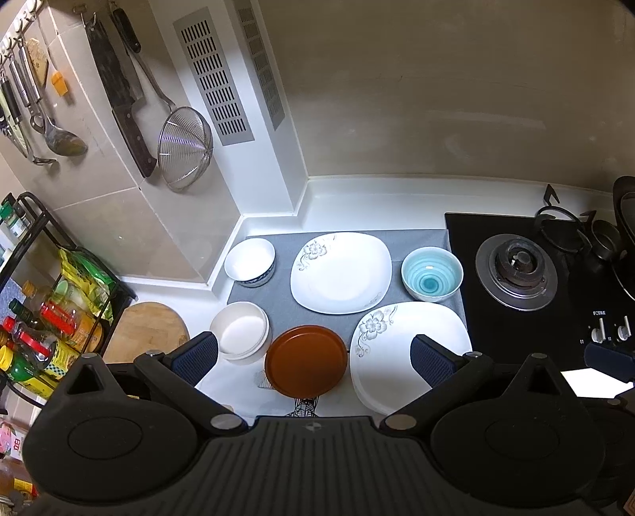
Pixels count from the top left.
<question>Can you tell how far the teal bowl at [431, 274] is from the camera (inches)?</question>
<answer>22.9 inches</answer>
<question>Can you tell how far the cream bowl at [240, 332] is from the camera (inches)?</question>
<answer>23.1 inches</answer>
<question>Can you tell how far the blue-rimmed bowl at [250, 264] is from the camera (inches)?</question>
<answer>25.0 inches</answer>
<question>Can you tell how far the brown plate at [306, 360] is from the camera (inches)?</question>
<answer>20.7 inches</answer>
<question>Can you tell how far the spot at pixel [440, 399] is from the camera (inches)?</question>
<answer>2.8 inches</answer>
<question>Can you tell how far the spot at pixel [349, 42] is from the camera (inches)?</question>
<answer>19.0 inches</answer>
